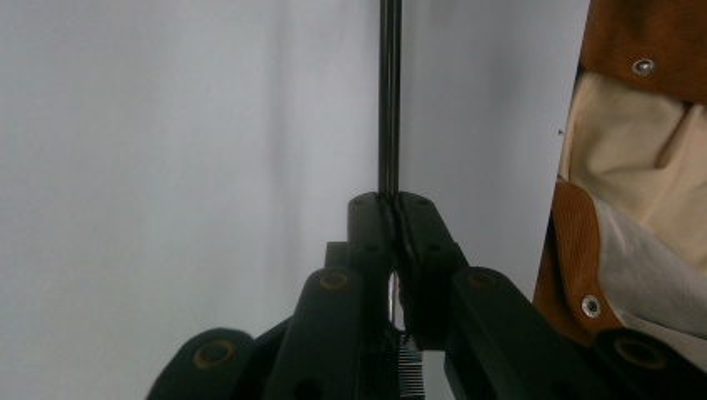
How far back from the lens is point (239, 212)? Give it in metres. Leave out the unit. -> 0.155
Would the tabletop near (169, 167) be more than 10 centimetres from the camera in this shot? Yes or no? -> Yes.
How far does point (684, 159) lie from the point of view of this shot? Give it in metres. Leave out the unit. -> 0.188
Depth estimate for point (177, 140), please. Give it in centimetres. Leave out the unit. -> 15.1
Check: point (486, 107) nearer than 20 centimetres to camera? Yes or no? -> Yes.
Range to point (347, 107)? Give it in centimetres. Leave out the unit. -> 15.8
